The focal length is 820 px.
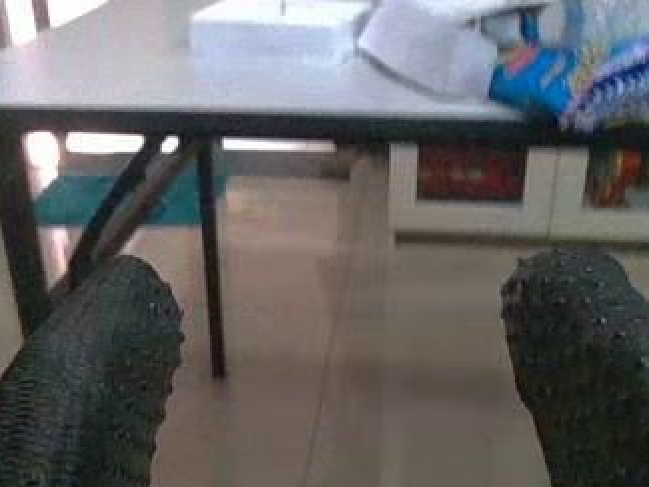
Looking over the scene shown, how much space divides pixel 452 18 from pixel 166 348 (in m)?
0.499

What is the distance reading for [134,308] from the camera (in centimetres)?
8.9

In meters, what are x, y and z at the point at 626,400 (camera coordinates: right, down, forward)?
(0.027, 0.014, 0.074)

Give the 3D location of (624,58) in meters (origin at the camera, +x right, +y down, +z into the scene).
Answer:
(0.176, -0.109, 0.488)

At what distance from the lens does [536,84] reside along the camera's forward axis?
1.693ft

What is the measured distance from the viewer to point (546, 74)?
0.514m

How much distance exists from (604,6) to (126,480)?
23.85 inches

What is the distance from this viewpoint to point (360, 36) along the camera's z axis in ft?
2.256

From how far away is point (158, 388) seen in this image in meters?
0.091

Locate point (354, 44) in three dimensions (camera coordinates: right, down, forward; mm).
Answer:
(24, -169, 691)

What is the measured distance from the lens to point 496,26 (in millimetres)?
580

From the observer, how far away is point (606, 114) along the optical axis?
47.8 cm

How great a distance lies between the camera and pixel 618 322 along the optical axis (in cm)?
8.2

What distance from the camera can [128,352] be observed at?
82mm
